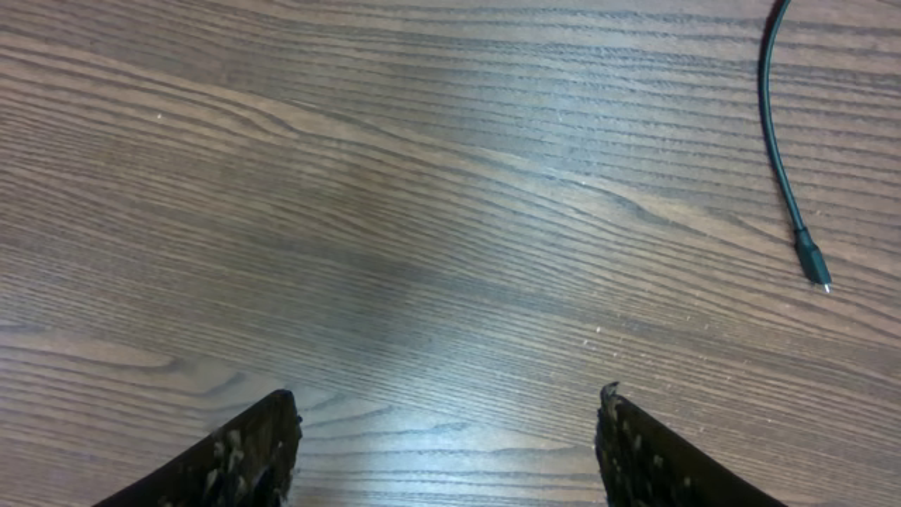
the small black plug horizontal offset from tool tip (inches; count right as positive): 8.2
